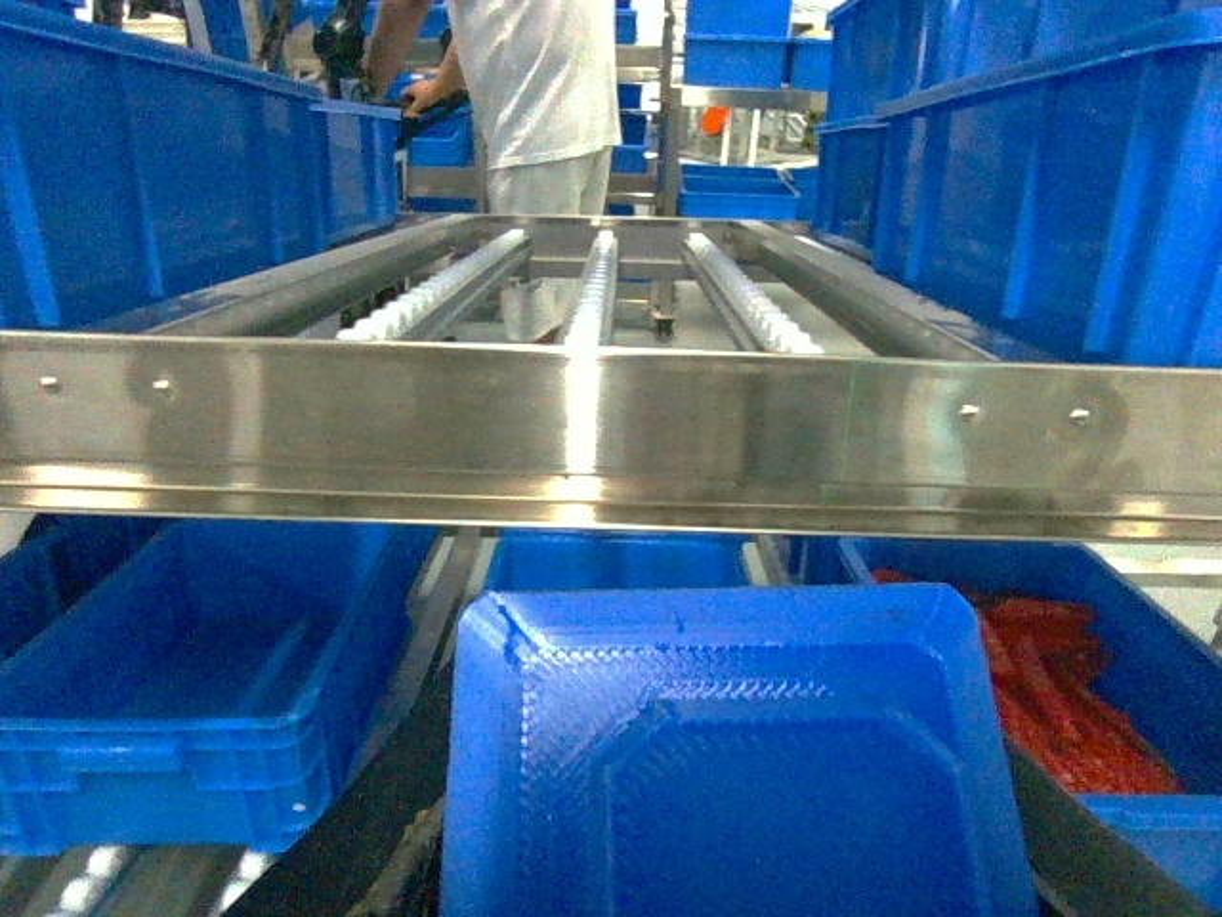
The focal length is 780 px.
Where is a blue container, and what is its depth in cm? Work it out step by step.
Position in the image: (646, 736)
Opposite edges: (451, 751), (1001, 751)
Size in the image = 1001 - 451 = 550 px
True size ~ 4.5 cm
Distance = focal length * true size / size in the image = 780 * 4.5 / 550 = 6.4 cm
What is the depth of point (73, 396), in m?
0.395
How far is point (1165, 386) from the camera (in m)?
0.390
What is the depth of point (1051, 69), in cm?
44.6
